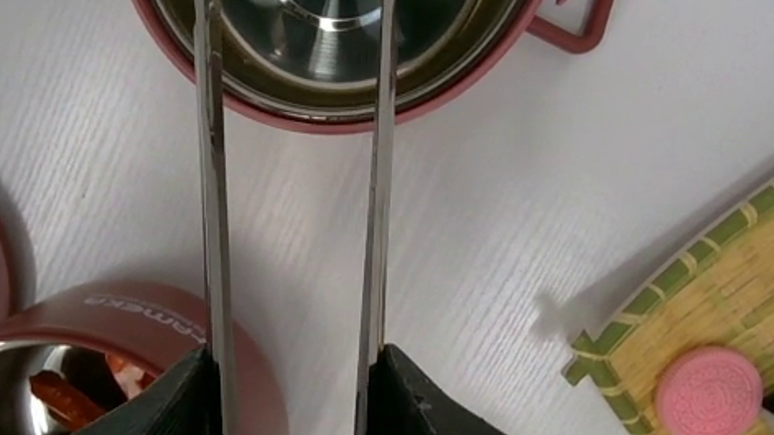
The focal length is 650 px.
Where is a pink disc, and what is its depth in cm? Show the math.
Pixel: (710, 392)
Opposite edges: (657, 397), (761, 397)
Apparent size = 761 − 657 = 104 px
True size ≈ 4.4 cm
Distance from the camera = focal length × true size ÷ apparent size = 650 × 4.4 ÷ 104 = 27.5 cm
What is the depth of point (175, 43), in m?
0.217
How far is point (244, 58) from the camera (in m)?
0.249
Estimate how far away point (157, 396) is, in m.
0.105
